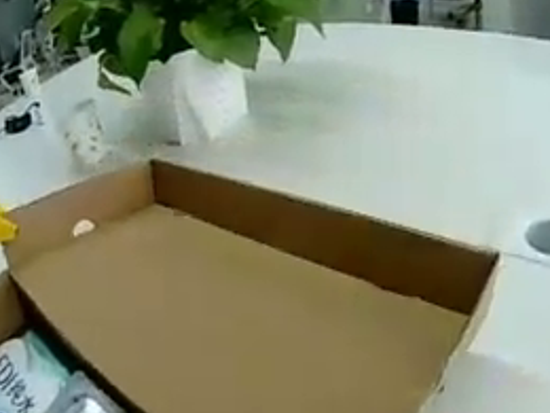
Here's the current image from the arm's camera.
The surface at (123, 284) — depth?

about 0.269 meters

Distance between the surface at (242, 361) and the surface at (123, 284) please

about 0.107 meters

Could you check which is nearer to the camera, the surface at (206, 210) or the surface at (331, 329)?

the surface at (331, 329)

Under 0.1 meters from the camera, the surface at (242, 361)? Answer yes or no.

no

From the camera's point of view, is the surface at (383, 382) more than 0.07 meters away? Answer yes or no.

yes

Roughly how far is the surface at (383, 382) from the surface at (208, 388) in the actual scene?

about 0.078 meters

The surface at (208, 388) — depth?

about 0.187 meters

